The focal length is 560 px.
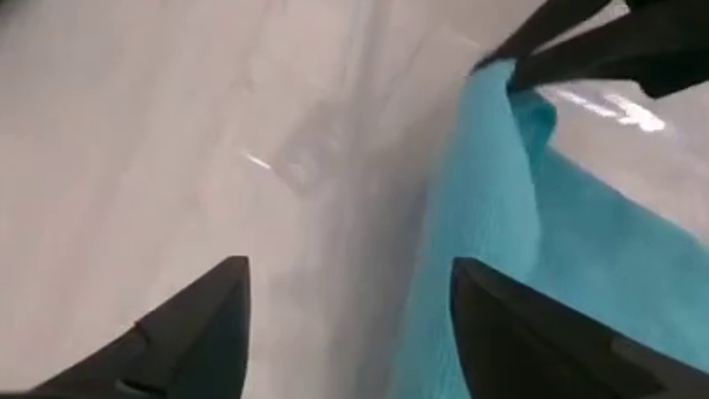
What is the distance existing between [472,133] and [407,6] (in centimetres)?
14.9

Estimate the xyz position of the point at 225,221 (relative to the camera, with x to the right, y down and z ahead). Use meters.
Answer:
(-0.041, 0.007, 0.175)

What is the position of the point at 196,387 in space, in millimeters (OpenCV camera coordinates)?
(-21, 25, 72)

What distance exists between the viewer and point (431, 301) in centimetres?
15.4

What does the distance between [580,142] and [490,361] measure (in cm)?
23.9

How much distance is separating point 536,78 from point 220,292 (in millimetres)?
147

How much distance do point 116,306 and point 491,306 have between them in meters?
0.102

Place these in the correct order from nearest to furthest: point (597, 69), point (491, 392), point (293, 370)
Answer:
point (491, 392) < point (293, 370) < point (597, 69)

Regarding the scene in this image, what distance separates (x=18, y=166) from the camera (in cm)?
15.1

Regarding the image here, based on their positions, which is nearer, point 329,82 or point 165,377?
point 165,377

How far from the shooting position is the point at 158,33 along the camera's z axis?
0.203 meters

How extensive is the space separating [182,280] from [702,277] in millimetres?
238

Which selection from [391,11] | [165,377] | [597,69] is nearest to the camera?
[165,377]

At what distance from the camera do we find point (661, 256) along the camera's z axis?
0.268 meters

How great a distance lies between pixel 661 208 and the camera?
304 millimetres

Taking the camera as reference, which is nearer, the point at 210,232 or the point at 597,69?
the point at 210,232

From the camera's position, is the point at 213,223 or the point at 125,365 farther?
the point at 213,223

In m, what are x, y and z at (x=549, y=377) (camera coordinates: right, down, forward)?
(0.025, 0.023, 0.075)

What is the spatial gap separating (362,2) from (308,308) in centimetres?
17.2

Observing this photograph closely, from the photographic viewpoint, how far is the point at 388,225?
8.19 inches

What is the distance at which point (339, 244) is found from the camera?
0.632ft

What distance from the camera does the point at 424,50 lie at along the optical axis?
11.11 inches

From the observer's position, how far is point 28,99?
0.534 ft
